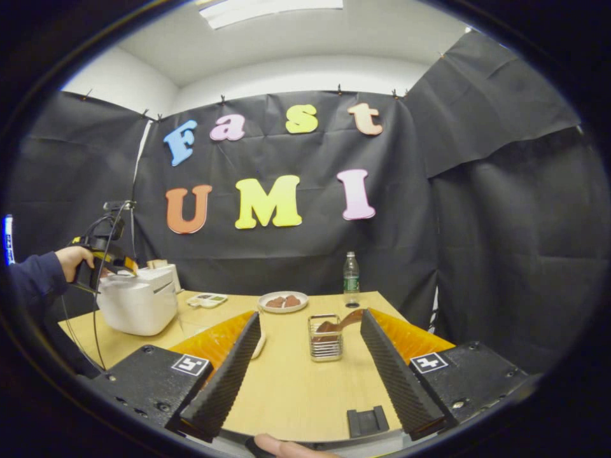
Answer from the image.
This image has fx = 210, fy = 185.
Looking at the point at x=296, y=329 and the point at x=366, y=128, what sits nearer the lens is the point at x=296, y=329.
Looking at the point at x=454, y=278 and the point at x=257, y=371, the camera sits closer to the point at x=257, y=371.
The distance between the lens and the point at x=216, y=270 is 97.9 centimeters.
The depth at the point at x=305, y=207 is 101.6 centimeters.
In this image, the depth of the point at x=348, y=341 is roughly 43.3 centimeters.
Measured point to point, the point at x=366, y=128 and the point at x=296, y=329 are 116.5 centimeters apart.
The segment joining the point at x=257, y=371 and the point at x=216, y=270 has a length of 76.8 centimeters.
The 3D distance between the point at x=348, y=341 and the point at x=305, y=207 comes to 73.6 centimeters.
